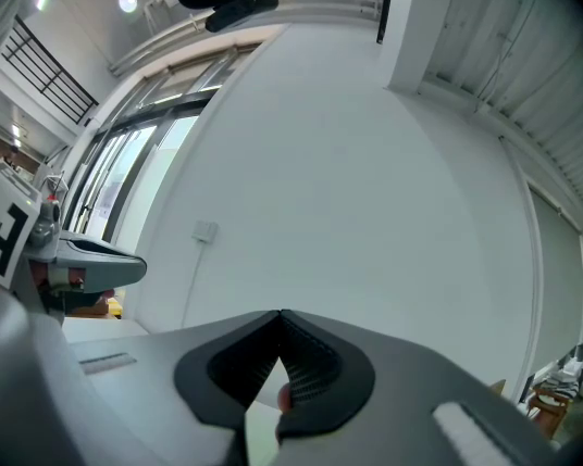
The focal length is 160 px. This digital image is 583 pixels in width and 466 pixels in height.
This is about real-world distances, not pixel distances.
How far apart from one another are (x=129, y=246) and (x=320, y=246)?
1511 mm

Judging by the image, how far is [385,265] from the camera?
533mm

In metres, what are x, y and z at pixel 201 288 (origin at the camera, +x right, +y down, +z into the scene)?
(-0.346, 0.218, 0.569)

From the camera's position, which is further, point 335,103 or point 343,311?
point 335,103

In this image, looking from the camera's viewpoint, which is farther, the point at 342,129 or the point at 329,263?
the point at 342,129

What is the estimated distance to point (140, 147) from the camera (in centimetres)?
132.3

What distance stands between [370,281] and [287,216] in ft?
1.227

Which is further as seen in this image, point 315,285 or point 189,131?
point 189,131

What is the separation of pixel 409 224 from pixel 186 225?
918 mm

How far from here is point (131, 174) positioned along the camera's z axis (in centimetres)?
113.3

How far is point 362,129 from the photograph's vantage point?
687 mm

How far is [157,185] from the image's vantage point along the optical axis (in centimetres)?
112.8

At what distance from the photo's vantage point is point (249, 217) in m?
0.625

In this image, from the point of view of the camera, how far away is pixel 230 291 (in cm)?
55.8

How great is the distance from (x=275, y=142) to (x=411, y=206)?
65.0cm

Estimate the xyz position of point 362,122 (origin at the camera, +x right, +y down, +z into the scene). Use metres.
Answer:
(0.364, -0.553, 0.700)

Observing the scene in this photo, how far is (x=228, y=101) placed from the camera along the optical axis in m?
0.840

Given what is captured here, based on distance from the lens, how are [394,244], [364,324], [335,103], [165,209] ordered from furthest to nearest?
[335,103] → [165,209] → [394,244] → [364,324]

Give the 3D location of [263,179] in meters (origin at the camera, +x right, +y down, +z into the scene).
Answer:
(-0.115, -0.224, 0.661)

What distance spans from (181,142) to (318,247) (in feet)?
5.328

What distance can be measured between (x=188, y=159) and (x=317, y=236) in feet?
2.539

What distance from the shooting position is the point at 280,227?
1.980ft

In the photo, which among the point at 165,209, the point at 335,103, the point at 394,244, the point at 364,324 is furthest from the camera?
the point at 335,103
